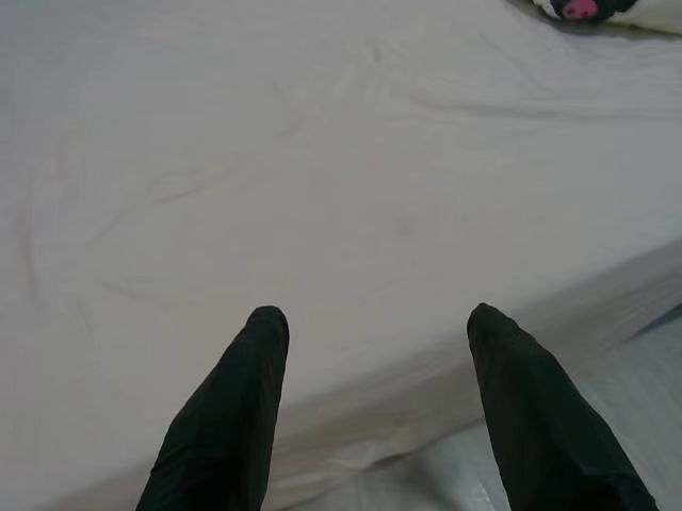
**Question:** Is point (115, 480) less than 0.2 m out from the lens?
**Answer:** no

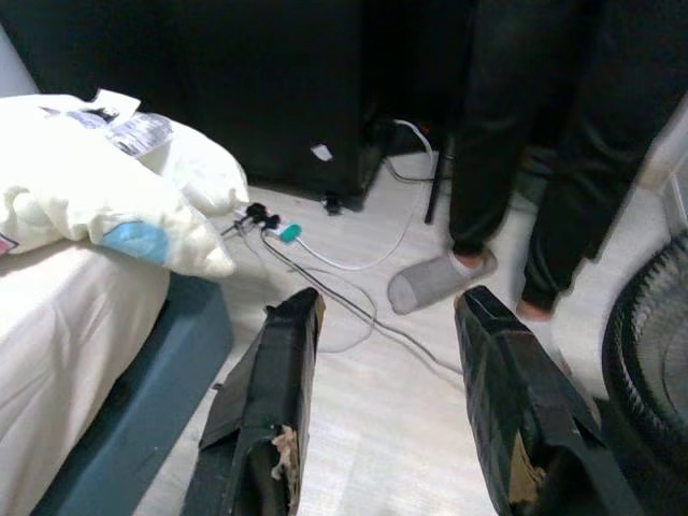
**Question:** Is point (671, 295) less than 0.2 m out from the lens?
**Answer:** no

